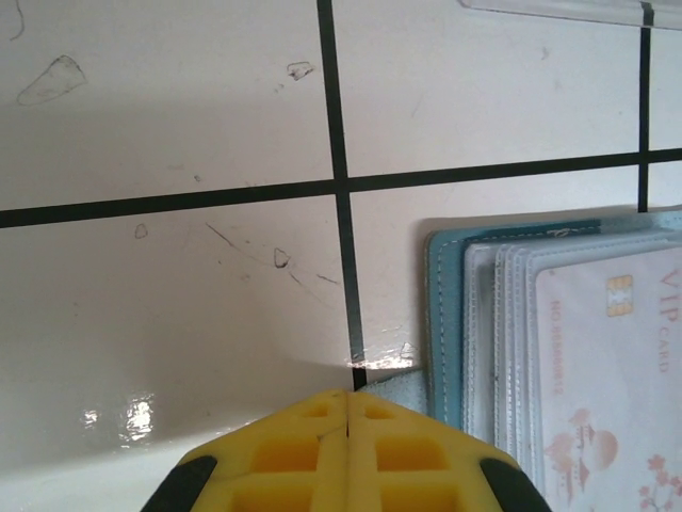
What's the camera depth reading for pixel 80,144 in cm? No need to be exact.
I'd estimate 10 centimetres.
what's the real distance the pale whitish credit card @ 613,363 to pixel 515,157
Answer in cm. No need to be exact.
~7 centimetres
Estimate depth: pixel 78,268. Answer in cm. No need to be exact.
The camera is 10 centimetres from pixel 78,268.
Which of pixel 178,180 and the pale whitish credit card @ 613,363 is at the front, depth-wise?
It's pixel 178,180.
How much is the distance from pixel 25,420 to pixel 78,268 in cm? No need to be exact.
They're about 4 centimetres apart.
What's the camera depth reading for pixel 416,320 in cm? No need to be exact.
Roughly 12 centimetres.
